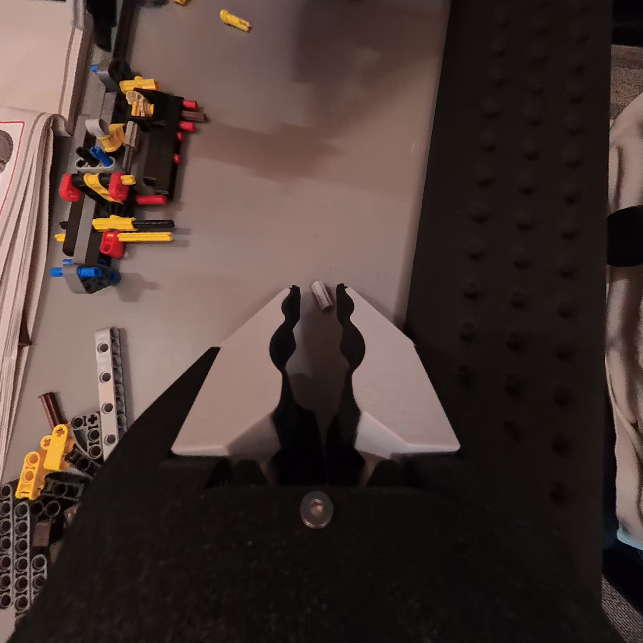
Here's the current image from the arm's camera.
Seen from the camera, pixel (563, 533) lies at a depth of 119 mm.
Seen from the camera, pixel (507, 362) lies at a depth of 131 mm.
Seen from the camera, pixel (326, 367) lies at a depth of 152 mm.
